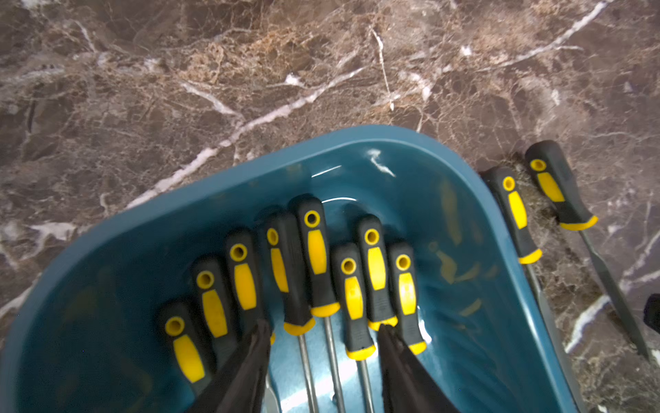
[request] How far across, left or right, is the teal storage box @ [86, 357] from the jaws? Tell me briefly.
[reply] Estimate: 3.3 inches to the left.
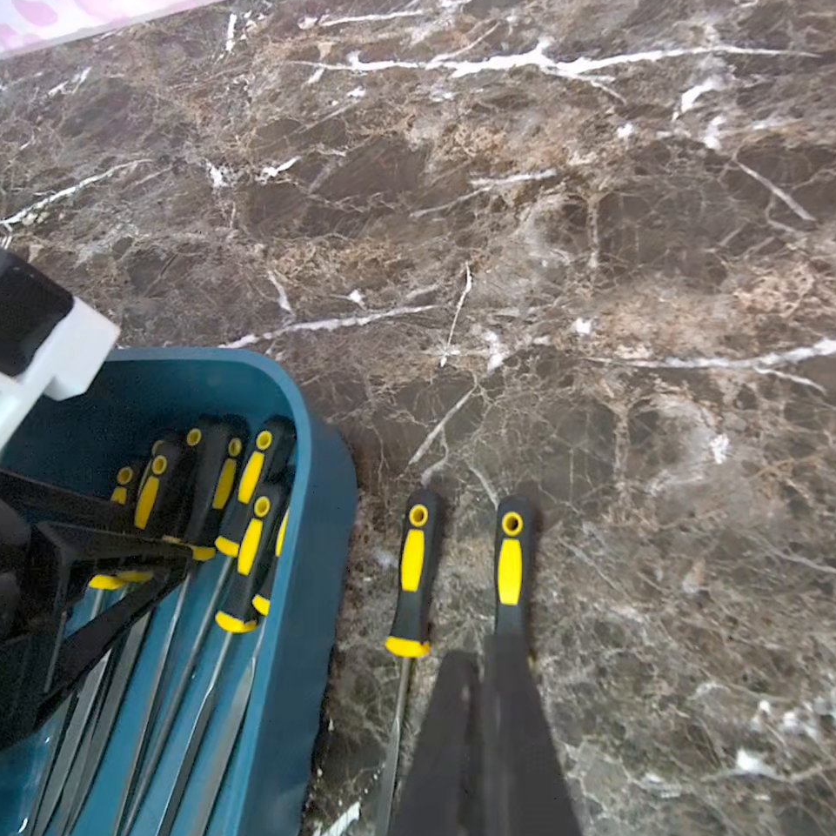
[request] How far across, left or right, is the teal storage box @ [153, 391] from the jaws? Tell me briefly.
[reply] Estimate: 5.9 inches to the left.
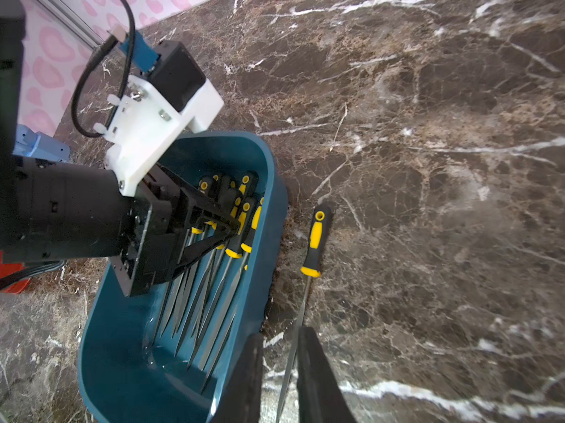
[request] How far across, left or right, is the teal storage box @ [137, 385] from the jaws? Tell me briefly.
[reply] Estimate: 5.1 inches to the left.
